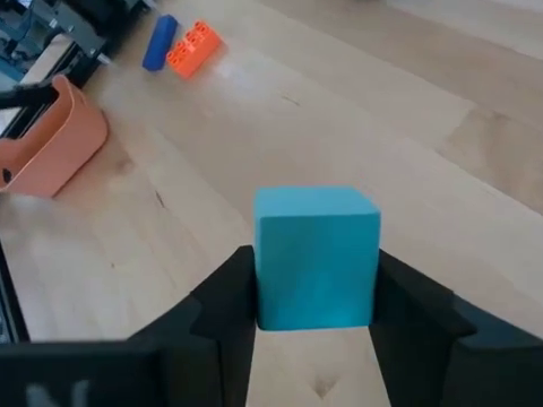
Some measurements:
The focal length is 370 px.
how far away is the teal block seen at (317, 273) from the camera in this shot
Use a full sentence. -> Seen from the camera, the teal block seen at (317, 273) lies at a depth of 87 millimetres.
For this photo, is the spot at pixel (294, 98) or the spot at pixel (25, 117) closer to the camera? Use a full sentence. -> From the camera's viewpoint, the closer of the spot at pixel (294, 98) and the spot at pixel (25, 117) is the spot at pixel (294, 98).
In terms of distance from the camera, does the spot at pixel (33, 132) exceed the spot at pixel (493, 148)? -> Yes.
Please verify whether the lens is less than 100 millimetres from the spot at pixel (429, 380). -> Yes.
